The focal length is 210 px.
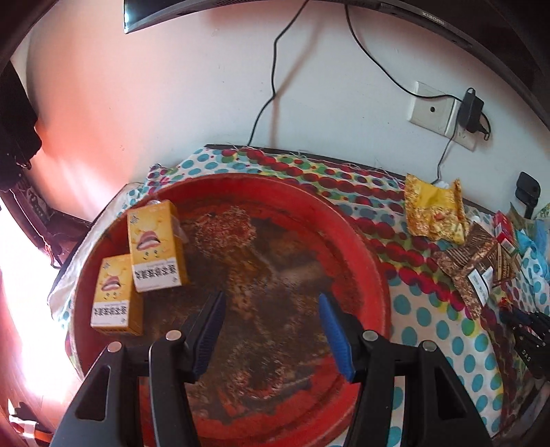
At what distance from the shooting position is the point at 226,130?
1.340ft

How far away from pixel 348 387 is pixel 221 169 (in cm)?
36.6

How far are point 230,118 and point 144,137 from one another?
0.276m

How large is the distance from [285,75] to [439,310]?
43.3 centimetres

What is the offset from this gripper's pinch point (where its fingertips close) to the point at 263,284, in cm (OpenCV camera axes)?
(-0.8, 1.3, 8.5)

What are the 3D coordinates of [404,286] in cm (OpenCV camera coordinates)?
(15.7, 5.8, 20.9)

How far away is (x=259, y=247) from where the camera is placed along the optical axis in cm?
24.5

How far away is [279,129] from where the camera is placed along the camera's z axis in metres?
0.384

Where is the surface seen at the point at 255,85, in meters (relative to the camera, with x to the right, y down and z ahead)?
(-0.029, -0.287, 0.321)

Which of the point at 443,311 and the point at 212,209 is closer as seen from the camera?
the point at 443,311

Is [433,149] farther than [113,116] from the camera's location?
No

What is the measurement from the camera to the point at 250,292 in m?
0.209

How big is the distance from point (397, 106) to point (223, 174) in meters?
0.330

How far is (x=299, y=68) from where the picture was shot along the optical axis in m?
0.280

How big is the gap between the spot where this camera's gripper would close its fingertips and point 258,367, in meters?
0.084

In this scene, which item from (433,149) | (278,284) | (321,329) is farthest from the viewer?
(433,149)

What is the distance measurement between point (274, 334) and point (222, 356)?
0.052m

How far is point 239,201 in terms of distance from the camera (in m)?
0.294

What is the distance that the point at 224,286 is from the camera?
0.212 m

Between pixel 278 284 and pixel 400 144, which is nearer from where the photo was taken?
pixel 278 284

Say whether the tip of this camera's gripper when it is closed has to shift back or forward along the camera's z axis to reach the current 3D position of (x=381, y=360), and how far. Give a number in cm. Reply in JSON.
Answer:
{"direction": "back", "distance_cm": 7.0}

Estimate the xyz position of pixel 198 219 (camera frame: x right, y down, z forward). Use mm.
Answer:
(-99, -24, 273)

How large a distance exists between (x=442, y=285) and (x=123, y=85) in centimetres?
76.9

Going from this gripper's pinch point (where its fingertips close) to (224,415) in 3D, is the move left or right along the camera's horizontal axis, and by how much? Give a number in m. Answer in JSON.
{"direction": "left", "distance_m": 0.040}

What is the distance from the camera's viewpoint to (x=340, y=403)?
4.83 inches

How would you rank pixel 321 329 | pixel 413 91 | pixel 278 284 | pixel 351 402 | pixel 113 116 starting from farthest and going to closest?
1. pixel 113 116
2. pixel 413 91
3. pixel 278 284
4. pixel 321 329
5. pixel 351 402

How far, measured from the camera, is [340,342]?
82mm
